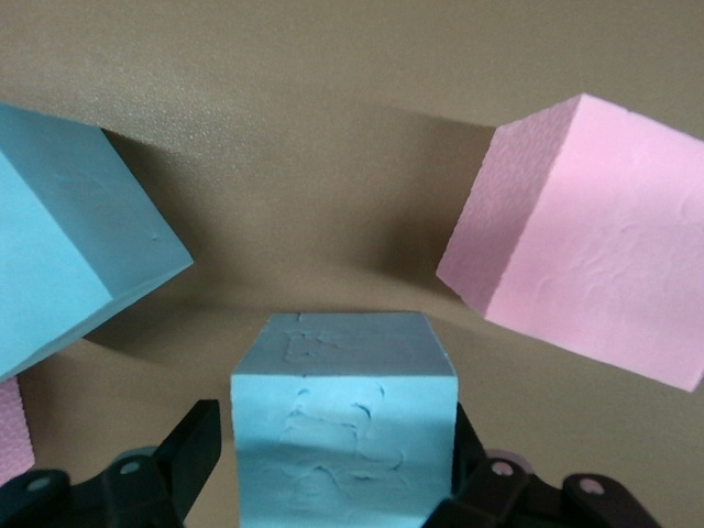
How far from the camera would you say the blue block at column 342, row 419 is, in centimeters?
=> 11.3 centimeters.
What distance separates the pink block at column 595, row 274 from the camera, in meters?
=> 0.107 meters.
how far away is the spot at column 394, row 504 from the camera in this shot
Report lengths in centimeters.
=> 11.7 centimeters.
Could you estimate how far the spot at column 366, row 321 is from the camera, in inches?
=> 6.3 inches.
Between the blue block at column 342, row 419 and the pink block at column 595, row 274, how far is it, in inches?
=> 3.0 inches.
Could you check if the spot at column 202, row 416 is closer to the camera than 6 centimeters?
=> No.
